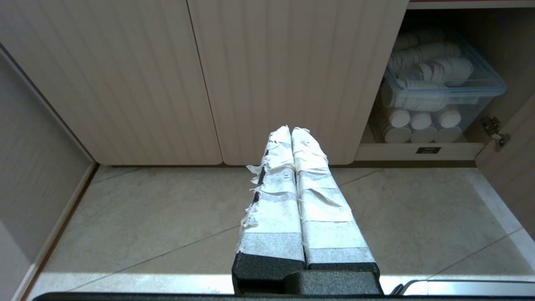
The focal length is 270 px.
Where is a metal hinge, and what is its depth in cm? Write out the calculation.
Pixel: (491, 124)
Opposite edges: (489, 117), (504, 146)
Apparent span = √((504 − 489)² + (146 − 117)²) = 33 px
Physical span ≈ 9.6 cm
Distance = focal length × physical span / apparent span = 270 × 9.6 / 33 = 78.5 cm
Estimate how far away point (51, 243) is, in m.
0.776
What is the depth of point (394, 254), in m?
0.753
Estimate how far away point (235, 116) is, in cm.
73.7
